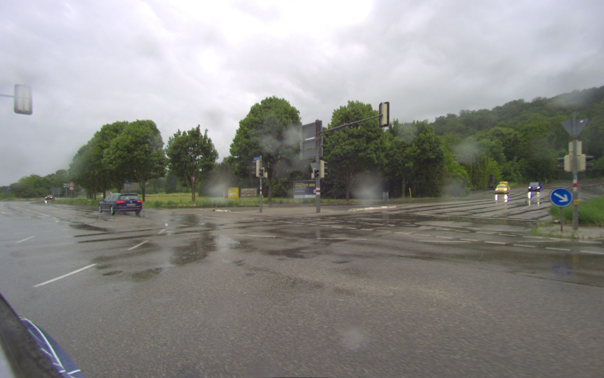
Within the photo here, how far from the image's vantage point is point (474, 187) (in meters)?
59.0

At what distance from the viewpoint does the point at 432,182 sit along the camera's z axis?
4303 centimetres

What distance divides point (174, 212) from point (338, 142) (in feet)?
61.3

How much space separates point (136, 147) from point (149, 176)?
11655mm

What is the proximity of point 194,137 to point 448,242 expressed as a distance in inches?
1330

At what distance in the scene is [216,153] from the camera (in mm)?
38645

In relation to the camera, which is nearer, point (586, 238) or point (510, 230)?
point (586, 238)

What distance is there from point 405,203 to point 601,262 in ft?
81.0

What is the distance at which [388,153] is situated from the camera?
41319 mm

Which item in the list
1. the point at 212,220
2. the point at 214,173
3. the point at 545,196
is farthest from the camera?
the point at 214,173

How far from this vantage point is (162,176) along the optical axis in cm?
4475

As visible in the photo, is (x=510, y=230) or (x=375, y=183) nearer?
(x=510, y=230)

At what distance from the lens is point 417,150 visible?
130ft

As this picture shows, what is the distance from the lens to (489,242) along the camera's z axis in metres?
9.08

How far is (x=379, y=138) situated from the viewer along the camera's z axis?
35.0m

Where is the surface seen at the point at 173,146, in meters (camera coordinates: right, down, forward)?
(-14.52, -4.77, 36.80)

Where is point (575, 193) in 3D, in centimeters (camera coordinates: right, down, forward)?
(916, 18, 1032)

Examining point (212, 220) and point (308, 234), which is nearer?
point (308, 234)

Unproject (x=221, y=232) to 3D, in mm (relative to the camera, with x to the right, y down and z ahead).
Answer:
(-2754, 1598, 11486)

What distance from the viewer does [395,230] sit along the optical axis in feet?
38.9

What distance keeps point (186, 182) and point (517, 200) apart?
3497cm

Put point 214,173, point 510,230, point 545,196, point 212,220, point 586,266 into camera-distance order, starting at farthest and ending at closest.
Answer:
point 214,173 → point 212,220 → point 510,230 → point 545,196 → point 586,266

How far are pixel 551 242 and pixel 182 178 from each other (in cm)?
3682
